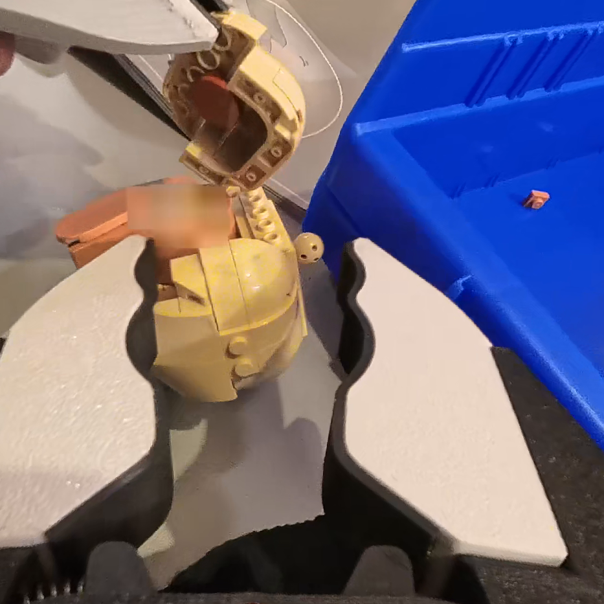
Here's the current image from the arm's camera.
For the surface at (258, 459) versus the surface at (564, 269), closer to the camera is the surface at (258, 459).
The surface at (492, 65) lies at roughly 180 mm from the camera.
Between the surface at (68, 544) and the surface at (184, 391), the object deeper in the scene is the surface at (184, 391).
